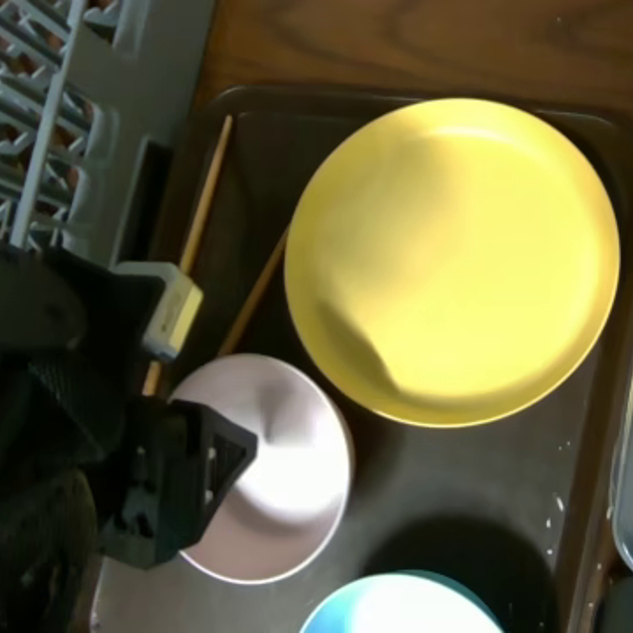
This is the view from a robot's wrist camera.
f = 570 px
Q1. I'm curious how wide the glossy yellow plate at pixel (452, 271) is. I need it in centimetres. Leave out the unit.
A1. 19.0

